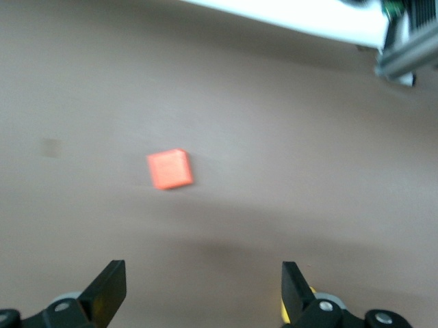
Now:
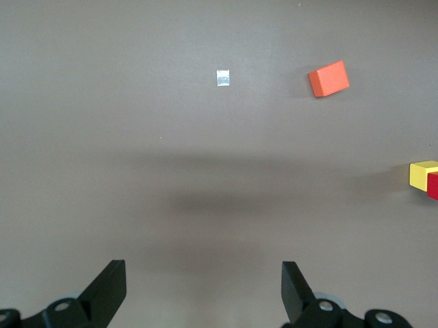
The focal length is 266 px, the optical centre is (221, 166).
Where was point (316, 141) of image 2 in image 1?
[161, 245]
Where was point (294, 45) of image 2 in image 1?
[142, 127]
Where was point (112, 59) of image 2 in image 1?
out of view
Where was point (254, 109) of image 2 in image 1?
[85, 195]
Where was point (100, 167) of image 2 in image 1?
out of view
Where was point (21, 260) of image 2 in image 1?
out of view
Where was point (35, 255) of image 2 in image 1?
out of view
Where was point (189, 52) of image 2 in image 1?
[13, 116]
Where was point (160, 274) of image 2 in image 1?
out of view
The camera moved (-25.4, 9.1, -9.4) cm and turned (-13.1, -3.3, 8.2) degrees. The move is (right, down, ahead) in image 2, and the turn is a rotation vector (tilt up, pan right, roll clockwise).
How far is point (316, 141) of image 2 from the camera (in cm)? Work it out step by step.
Same point in image 1: (161, 245)
Lens distortion: small
With the camera's turn undone = (161, 245) rotated by (13.1, 3.3, -8.2) degrees = (186, 188)
Disparity in x = 186 - 316 = -130 px
Pixels from centre = 186 - 221 = -35 px
Depth = (focal length * move right - pixels from centre * move ahead) / disparity = (266 * (-25.4) - (-35) * (-9.4)) / (-130) = (-6756.4 - 329) / (-130) = -7085.4 / (-130) = 54.5 cm
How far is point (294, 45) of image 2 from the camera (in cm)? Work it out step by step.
Same point in image 1: (142, 127)
Lens distortion: small
With the camera's turn undone = (142, 127) rotated by (13.1, 3.3, -8.2) degrees = (145, 74)
Disparity in x = 145 - 294 = -149 px
Pixels from centre = 145 - 221 = -76 px
Depth = (focal length * move right - pixels from centre * move ahead) / disparity = (266 * (-25.4) - (-76) * (-9.4)) / (-149) = (-6756.4 - 714.4) / (-149) = -7470.8 / (-149) = 50.1 cm
